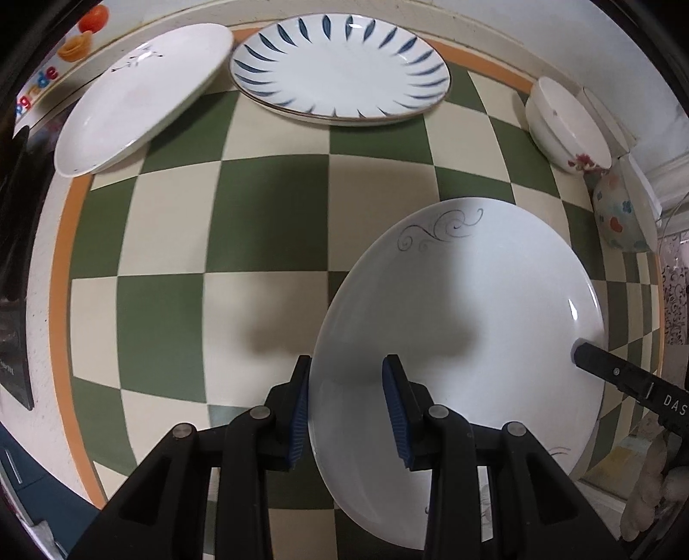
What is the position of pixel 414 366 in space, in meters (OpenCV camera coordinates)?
(0.038, 0.042, 0.145)

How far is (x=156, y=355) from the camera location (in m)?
0.149

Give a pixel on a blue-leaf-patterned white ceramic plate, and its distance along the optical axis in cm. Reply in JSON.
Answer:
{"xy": [340, 71], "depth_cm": 19.1}

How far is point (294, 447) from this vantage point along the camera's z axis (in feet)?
0.226

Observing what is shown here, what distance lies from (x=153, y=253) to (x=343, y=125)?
179 millimetres

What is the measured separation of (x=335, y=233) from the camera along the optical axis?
17.6 cm

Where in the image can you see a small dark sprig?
(135, 60)

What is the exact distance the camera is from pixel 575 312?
5.31 inches

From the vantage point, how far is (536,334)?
14.9cm

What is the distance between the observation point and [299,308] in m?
0.166

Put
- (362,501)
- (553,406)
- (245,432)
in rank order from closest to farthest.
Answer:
(245,432) → (362,501) → (553,406)

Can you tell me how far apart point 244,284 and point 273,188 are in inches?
2.80

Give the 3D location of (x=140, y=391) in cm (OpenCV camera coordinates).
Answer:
(-15.6, 7.4, 14.2)

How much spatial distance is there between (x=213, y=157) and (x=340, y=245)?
0.411ft

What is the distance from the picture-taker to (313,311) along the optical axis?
16.7 centimetres

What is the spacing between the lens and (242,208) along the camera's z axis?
0.553ft

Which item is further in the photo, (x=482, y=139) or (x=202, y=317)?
(x=482, y=139)

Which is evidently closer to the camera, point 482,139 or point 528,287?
point 528,287

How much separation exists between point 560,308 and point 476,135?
7.09 inches

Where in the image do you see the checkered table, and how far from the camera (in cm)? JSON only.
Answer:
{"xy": [276, 207], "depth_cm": 17.2}
